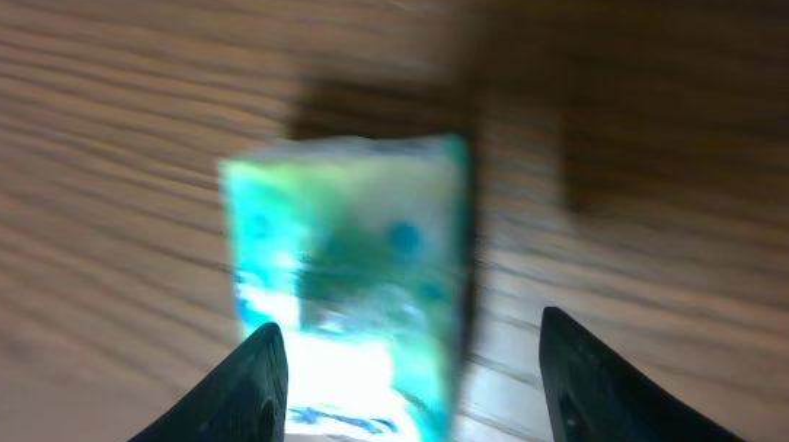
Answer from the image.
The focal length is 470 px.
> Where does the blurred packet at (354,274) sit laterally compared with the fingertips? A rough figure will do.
1 cm left
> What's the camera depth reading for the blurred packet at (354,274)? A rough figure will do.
approximately 10 cm
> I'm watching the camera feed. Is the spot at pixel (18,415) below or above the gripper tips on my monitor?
below
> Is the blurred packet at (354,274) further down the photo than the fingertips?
no
